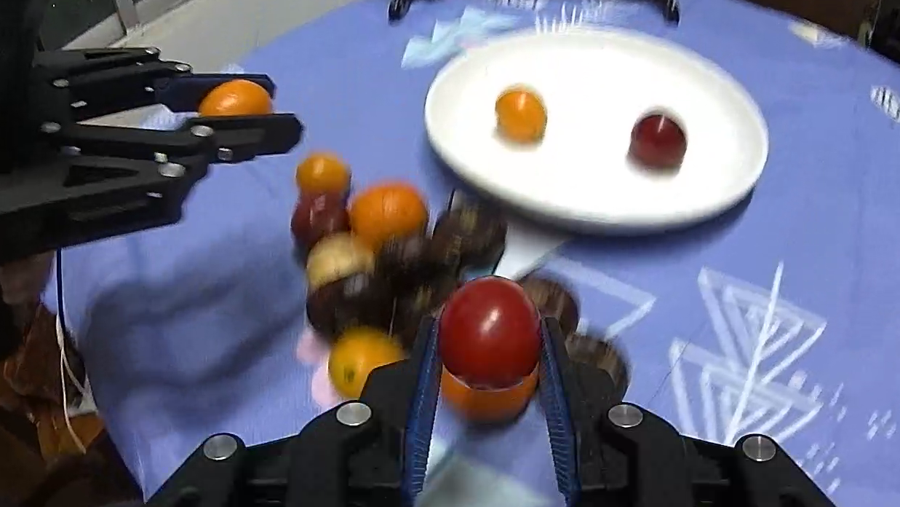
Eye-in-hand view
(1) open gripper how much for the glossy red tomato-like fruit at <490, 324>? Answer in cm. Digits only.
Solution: 2.5
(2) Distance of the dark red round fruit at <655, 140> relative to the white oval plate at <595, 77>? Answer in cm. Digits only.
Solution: 13.5
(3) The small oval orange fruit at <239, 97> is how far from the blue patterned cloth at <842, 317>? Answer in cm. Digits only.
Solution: 33.5
